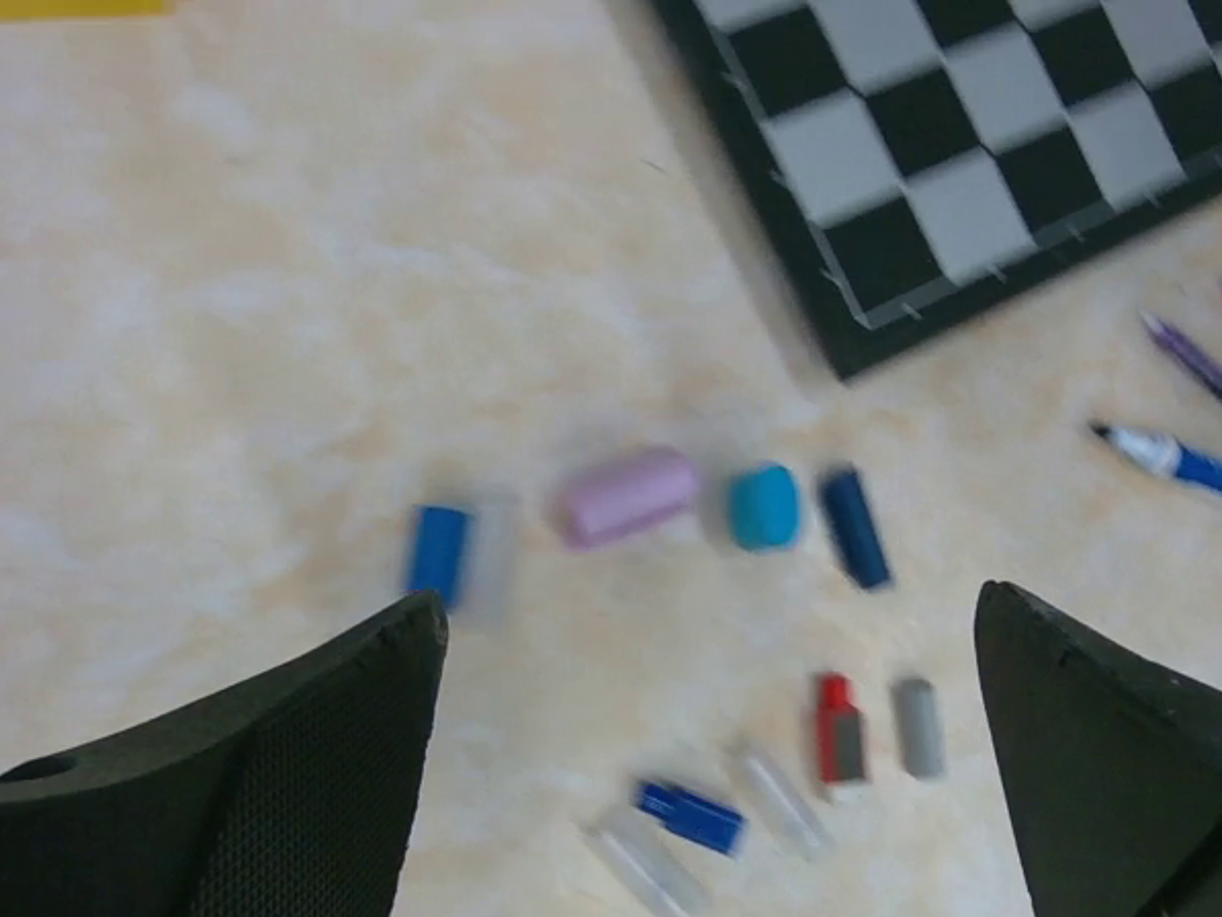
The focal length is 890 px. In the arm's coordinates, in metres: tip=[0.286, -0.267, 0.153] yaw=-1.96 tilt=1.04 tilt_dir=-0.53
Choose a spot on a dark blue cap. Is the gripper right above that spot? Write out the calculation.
Dark blue cap: at (844, 492)
Where the gripper would land: (616, 615)
Error right in the picture ≈ 0.073 m
Error up in the picture ≈ 0.041 m
Picture right, in the arm's axes = (cos(yaw), sin(yaw)) = (cos(-1.96), sin(-1.96)) = (-0.379, -0.925)
Picture up, in the arm's axes = (-sin(yaw), cos(yaw)) = (0.925, -0.379)
Move = error right · picture right + error up · picture up = 0.073 · (-0.379, -0.925) + 0.041 · (0.925, -0.379) = (0.010, -0.083) m
New position = tip + move = (0.286, -0.267) + (0.010, -0.083) = (0.296, -0.350) m
Distance to move = √(0.010² + (-0.083)²) = 0.084 m
Lined up (within 0.02 m)? 0.084 ≥ 0.02, so no
